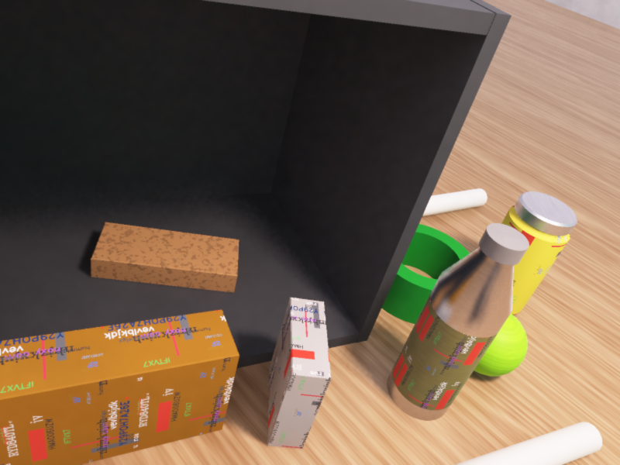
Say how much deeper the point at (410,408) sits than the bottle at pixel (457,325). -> About 2.3 inches.
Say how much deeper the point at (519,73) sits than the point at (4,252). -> About 37.4 inches.
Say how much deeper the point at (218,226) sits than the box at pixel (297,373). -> About 8.7 inches.
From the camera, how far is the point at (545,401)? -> The depth is 19.2 inches.
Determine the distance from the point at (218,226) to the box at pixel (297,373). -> About 10.2 inches apart.
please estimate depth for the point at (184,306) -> The camera is 18.0 inches from the point at (184,306).
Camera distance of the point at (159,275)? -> It's 18.3 inches away.
